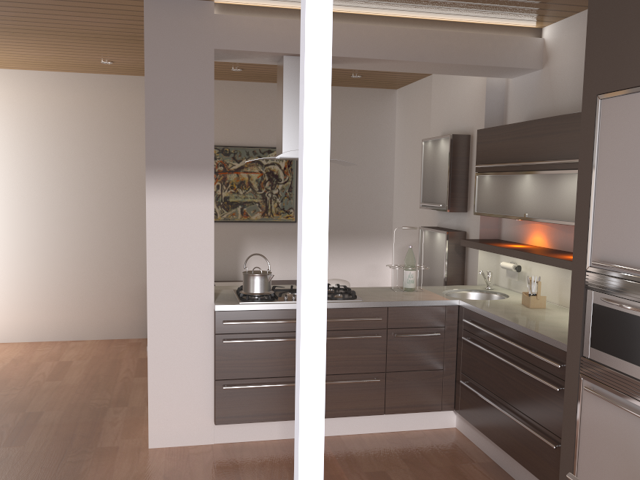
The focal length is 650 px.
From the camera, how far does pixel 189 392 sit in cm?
400

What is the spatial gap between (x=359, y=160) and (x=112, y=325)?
316cm

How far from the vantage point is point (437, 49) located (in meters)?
4.15

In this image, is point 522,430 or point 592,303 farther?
point 522,430

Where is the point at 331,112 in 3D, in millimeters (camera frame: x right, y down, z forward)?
(126, -1374, 7022)

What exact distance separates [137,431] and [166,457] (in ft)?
1.63

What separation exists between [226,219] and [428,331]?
3238mm

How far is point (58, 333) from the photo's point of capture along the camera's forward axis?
661cm

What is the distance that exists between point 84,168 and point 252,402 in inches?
143

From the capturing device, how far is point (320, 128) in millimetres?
568

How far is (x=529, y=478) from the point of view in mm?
3485

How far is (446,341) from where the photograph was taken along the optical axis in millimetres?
4257

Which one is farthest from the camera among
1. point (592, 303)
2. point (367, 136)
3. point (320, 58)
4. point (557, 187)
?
point (367, 136)

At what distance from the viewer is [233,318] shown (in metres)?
3.94

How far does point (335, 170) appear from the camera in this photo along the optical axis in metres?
7.08

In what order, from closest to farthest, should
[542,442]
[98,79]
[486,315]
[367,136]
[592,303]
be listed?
[592,303]
[542,442]
[486,315]
[98,79]
[367,136]

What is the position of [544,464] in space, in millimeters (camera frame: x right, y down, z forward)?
(1138, 1136, 3251)

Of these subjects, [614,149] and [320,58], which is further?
[614,149]

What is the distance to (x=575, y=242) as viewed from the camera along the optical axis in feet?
9.67

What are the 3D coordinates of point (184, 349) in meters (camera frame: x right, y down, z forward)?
(-0.83, 0.68, 3.97)

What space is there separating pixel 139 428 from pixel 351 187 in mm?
3726

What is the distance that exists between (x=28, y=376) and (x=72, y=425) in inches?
51.8

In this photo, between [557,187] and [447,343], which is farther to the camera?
[447,343]
